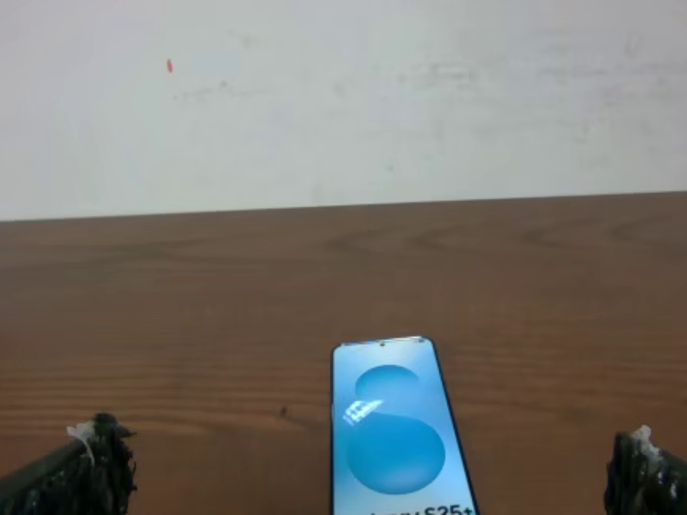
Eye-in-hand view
does the gripper need to shift right to line up with the phone at 401,496
Answer yes or no.
Yes.

How far to go forward till I'm level with the phone at 401,496? Use cm.
11.9

For alignment with the phone at 401,496, how much vertical motion in the tool frame does the gripper need? Use cm.
14.3 down

